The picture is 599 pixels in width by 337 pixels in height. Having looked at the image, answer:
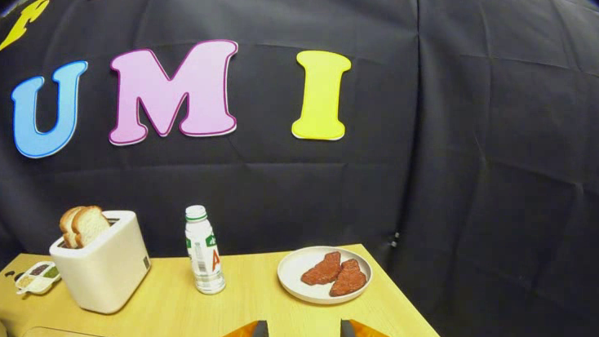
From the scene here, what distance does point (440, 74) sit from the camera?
2.525 feet

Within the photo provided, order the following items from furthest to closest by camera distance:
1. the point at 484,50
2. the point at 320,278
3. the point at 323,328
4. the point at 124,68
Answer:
the point at 484,50, the point at 124,68, the point at 320,278, the point at 323,328

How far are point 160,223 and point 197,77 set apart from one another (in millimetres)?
467

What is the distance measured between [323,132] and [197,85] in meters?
0.38

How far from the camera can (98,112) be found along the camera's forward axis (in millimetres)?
553

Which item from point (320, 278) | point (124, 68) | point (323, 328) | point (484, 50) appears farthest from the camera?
point (484, 50)

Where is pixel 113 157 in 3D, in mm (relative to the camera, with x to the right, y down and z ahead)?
(-505, -56, 586)

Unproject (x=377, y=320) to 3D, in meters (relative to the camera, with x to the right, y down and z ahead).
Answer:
(0.137, 0.293, 0.369)

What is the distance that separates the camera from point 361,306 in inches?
16.20

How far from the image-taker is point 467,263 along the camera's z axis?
25.90 inches

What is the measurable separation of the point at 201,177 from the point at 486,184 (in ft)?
2.69

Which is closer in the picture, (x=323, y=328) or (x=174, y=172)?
(x=323, y=328)

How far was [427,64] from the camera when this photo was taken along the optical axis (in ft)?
2.62

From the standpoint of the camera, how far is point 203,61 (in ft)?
2.06

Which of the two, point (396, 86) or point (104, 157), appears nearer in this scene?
point (104, 157)

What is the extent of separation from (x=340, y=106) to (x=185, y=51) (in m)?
0.48

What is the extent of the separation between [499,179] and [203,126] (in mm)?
849

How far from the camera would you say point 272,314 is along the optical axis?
0.40m

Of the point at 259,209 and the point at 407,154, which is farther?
the point at 407,154

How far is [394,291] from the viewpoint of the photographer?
44.9cm

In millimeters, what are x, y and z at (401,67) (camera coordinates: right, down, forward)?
(347, -413, 808)

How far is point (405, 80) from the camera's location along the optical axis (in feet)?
2.69

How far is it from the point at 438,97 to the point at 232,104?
65.5 centimetres
